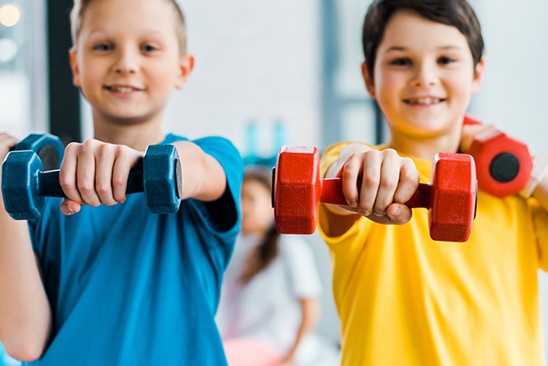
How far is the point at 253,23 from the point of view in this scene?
4.04m

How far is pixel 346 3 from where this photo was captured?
13.2 feet

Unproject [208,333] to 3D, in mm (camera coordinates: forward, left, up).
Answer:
(1072, 84, -195)

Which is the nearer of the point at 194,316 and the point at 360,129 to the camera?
the point at 194,316

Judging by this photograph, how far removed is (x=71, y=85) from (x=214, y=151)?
2.90 meters

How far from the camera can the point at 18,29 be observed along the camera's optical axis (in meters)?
3.98

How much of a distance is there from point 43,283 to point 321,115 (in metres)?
3.05

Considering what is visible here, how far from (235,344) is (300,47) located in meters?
1.96

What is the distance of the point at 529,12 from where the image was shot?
3105 millimetres

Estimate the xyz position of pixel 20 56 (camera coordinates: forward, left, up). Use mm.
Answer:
(3994, 1209, 602)

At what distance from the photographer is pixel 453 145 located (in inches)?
47.2

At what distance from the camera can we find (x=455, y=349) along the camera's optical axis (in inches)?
43.0

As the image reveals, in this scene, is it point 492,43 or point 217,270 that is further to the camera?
point 492,43

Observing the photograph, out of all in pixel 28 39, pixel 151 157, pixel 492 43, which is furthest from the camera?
pixel 28 39

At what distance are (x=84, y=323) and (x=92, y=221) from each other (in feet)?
0.44

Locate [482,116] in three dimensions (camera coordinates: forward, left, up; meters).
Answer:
(3.12, -0.80, 0.25)

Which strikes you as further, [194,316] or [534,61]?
[534,61]

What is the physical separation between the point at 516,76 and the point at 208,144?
7.48ft

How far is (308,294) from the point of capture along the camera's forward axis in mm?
2548

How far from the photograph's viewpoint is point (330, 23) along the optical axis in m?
4.03

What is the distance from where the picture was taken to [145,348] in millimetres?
1054

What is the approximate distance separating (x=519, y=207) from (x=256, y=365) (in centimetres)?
143

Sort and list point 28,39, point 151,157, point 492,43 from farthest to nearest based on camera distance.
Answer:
point 28,39
point 492,43
point 151,157
